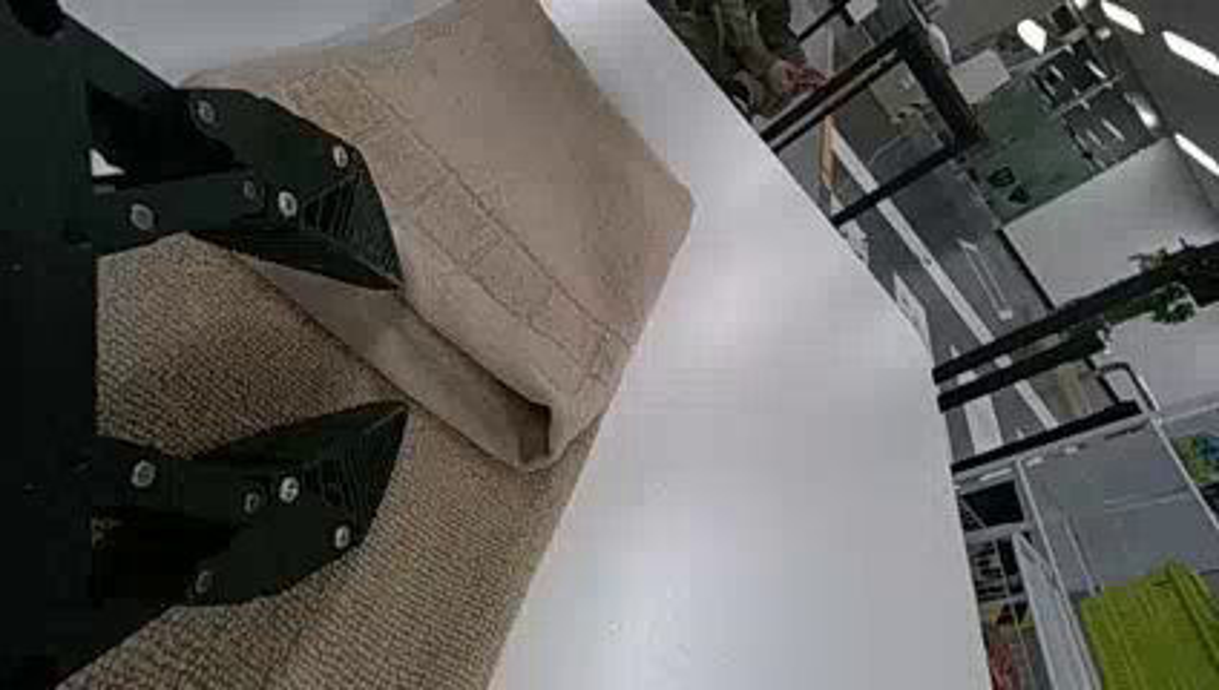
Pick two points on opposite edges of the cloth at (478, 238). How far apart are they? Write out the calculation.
Actual size ≈ 18.6 cm
Edge pixels: (327, 49), (609, 401)
Size in the image = √((609 − 327)² + (401 − 49)²) = 451 px
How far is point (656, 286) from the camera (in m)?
0.347
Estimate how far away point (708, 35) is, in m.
1.680
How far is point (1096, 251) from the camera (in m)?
8.077
